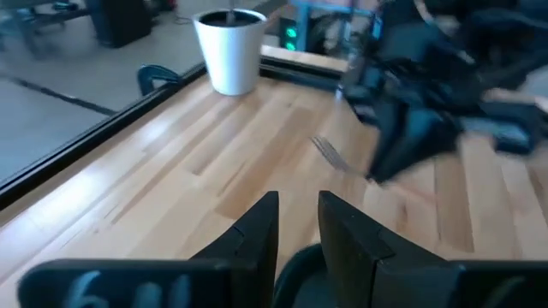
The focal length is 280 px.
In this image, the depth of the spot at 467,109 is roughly 231 mm.
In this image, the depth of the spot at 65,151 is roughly 408 mm.
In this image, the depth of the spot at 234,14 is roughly 547 mm.
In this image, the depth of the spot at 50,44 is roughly 3292 mm.
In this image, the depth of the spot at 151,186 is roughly 384 mm.
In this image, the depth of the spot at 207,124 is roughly 502 mm.
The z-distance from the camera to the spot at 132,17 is 3335 mm.
